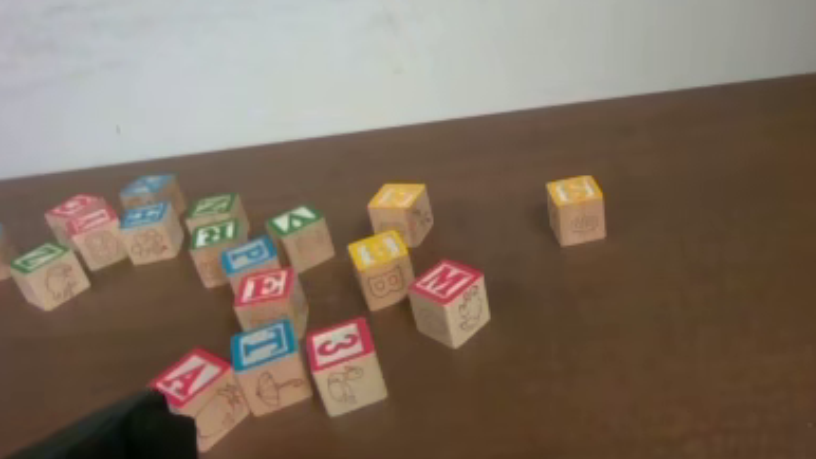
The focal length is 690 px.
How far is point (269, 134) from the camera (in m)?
0.635
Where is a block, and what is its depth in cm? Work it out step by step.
Pixel: (341, 354)
Opposite edges: (332, 328), (357, 407)
Size in the image = sqrt((357 - 332)^2 + (407 - 328)^2) = 83 px
True size ≈ 4.0 cm
Distance = focal length * true size / size in the image = 690 * 4.0 / 83 = 33.3 cm
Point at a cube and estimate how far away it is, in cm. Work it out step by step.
Pixel: (267, 360)
Opposite edges: (257, 330), (283, 406)
Size in the image = sqrt((283 - 257)^2 + (406 - 330)^2) = 80 px
True size ≈ 4.0 cm
Distance = focal length * true size / size in the image = 690 * 4.0 / 80 = 34.5 cm
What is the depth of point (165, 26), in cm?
57.9
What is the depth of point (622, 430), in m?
0.306
